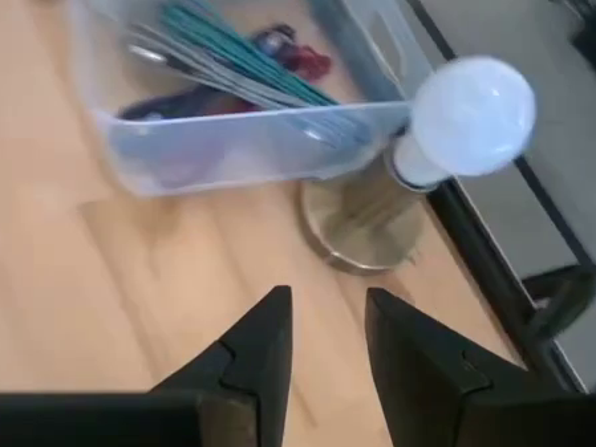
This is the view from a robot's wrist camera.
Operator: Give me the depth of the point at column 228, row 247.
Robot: 28.2 cm.
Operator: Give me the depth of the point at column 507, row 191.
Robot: 170.5 cm.
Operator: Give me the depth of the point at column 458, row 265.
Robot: 34.8 cm.
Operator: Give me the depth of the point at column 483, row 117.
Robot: 20.2 cm.
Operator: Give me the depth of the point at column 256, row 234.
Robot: 29.3 cm.
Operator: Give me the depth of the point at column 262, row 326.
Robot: 8.1 cm.
